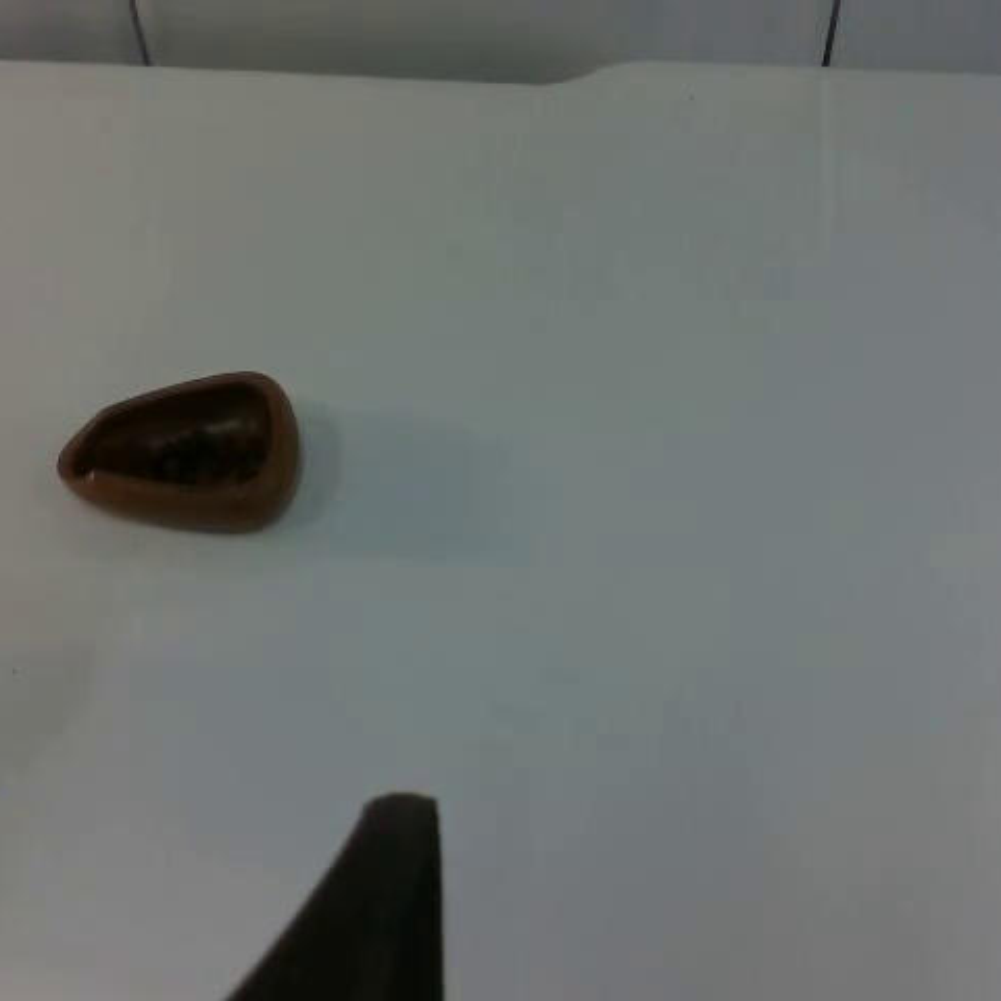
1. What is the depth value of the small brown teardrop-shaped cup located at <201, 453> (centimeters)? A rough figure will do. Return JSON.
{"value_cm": 53}
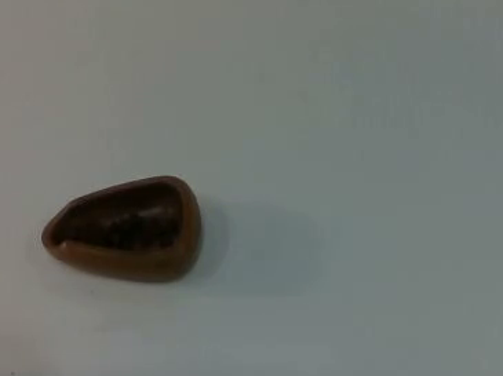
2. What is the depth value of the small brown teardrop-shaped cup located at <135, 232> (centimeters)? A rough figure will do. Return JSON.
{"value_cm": 53}
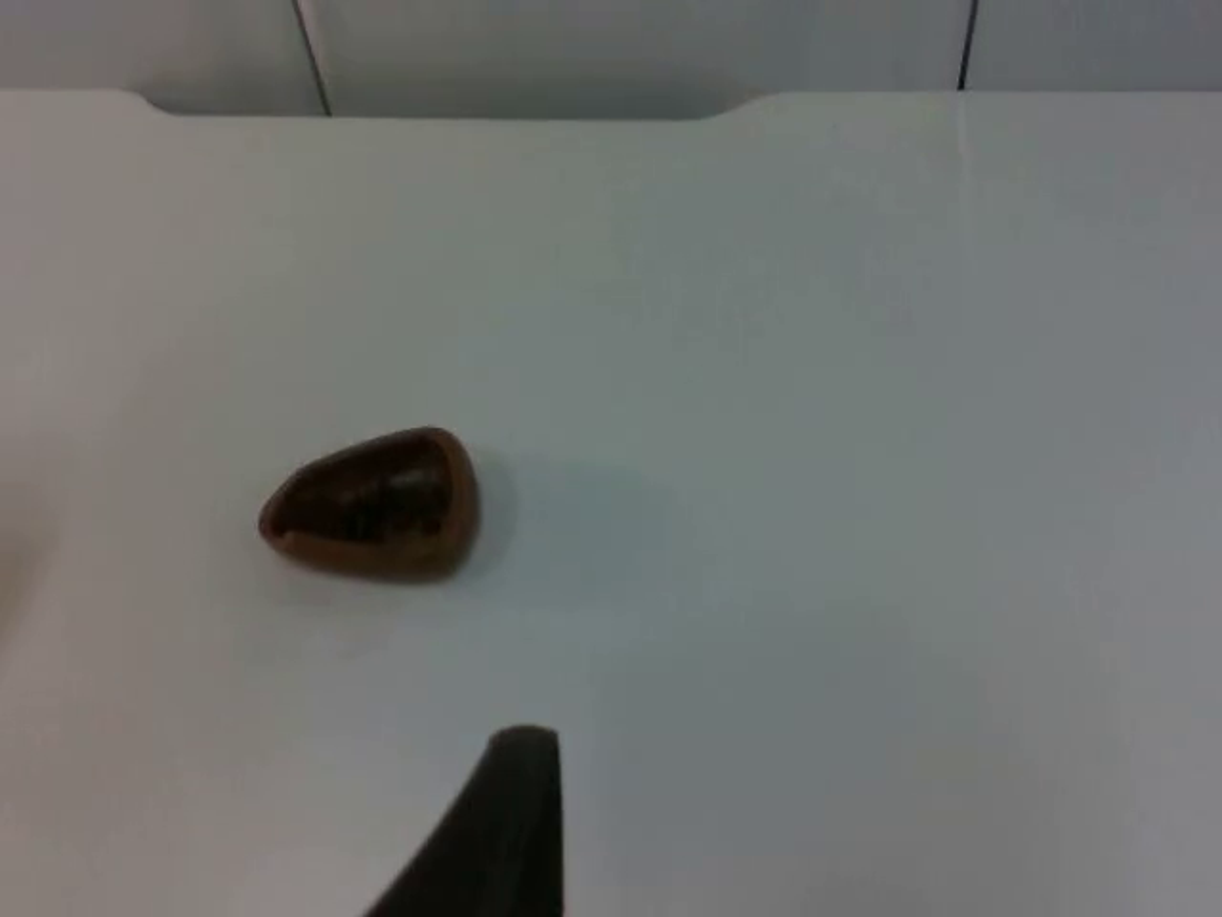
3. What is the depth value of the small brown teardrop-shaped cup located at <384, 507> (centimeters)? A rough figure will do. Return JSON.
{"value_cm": 52}
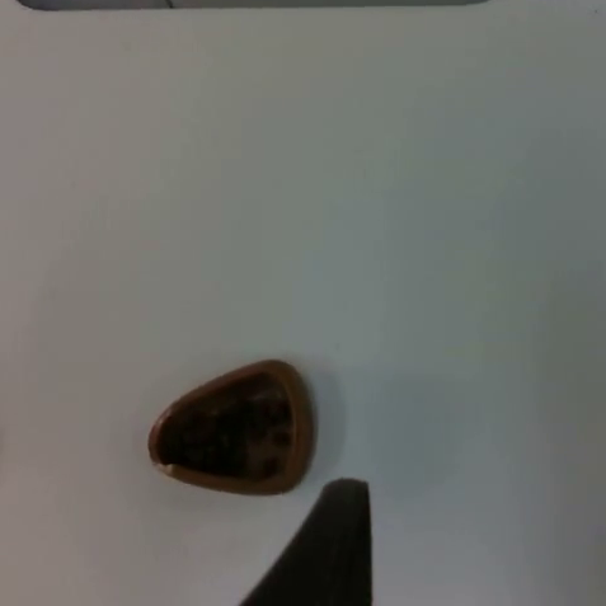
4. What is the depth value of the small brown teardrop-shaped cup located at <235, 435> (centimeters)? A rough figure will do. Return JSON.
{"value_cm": 45}
